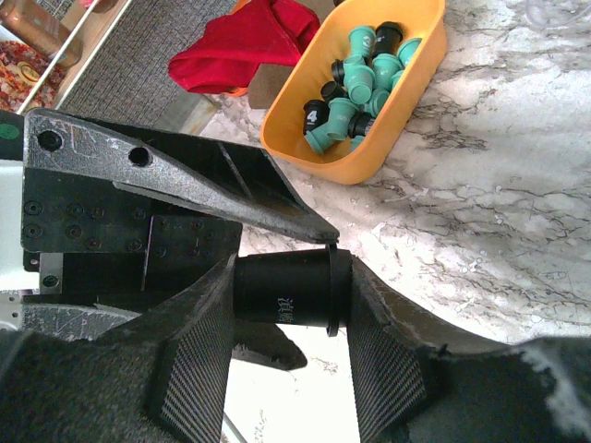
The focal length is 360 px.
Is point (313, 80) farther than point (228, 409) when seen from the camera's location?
Yes

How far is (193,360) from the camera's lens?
0.272ft

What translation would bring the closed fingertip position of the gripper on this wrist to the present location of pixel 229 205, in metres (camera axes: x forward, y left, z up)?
(-0.018, 0.019, 0.024)

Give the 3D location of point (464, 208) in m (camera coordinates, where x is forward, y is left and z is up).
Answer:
(0.346, -0.160, 0.015)

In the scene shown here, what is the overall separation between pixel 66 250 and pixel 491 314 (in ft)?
0.995

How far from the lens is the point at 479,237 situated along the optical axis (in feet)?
1.074

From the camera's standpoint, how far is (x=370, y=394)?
9.2cm

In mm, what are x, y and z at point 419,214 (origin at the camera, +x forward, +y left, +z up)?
(368, -124, 9)

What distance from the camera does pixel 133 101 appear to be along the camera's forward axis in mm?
698

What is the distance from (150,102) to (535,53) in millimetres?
643

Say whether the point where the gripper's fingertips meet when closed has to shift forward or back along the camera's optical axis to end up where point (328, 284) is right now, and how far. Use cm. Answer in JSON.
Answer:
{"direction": "back", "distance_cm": 2.2}

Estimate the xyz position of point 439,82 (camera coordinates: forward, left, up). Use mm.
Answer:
(417, -164, 163)

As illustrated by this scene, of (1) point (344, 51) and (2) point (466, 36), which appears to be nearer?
(2) point (466, 36)

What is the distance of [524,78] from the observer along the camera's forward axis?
0.368m

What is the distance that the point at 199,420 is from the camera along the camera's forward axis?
0.291 feet

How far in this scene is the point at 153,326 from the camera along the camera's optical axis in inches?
3.15

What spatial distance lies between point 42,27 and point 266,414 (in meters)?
0.570

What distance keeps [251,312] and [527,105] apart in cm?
36.2

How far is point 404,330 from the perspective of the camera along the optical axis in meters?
0.075

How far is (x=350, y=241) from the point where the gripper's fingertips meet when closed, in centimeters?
25.9

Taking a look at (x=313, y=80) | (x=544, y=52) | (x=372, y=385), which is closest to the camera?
(x=372, y=385)

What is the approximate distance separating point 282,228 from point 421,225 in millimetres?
261

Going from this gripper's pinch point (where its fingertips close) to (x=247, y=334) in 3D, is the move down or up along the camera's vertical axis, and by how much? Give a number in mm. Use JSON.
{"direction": "down", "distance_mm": 30}

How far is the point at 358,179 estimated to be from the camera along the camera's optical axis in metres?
0.404

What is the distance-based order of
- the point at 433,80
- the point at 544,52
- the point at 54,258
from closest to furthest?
the point at 54,258 → the point at 544,52 → the point at 433,80

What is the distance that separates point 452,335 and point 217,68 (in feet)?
1.890

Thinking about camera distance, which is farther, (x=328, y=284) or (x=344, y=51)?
(x=344, y=51)
